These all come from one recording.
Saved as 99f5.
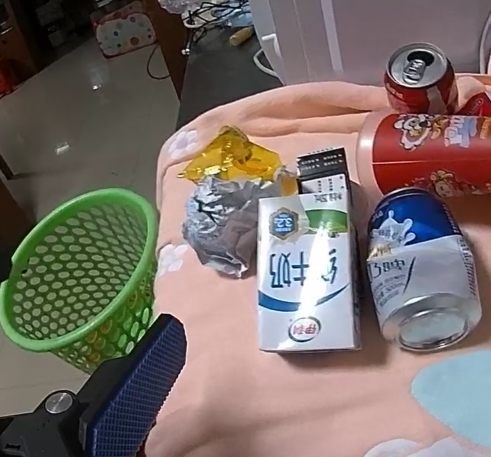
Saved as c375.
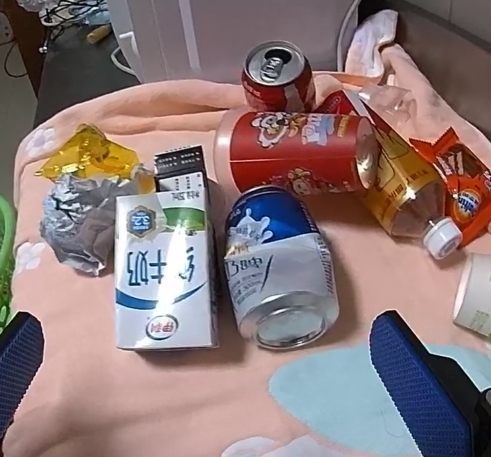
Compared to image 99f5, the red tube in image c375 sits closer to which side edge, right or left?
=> left
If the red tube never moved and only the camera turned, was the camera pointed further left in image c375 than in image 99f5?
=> no
